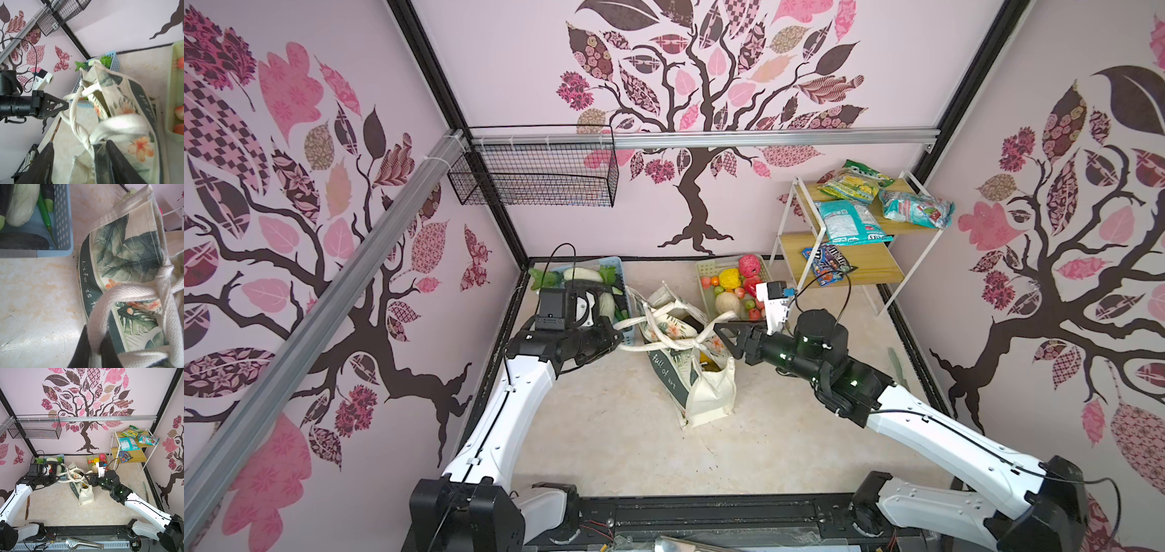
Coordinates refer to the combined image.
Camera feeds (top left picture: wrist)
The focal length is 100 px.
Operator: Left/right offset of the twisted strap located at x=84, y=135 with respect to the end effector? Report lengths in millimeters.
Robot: 10 mm to the right.
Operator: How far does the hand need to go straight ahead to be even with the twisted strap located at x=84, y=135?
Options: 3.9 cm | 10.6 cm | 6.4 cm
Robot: 6.4 cm
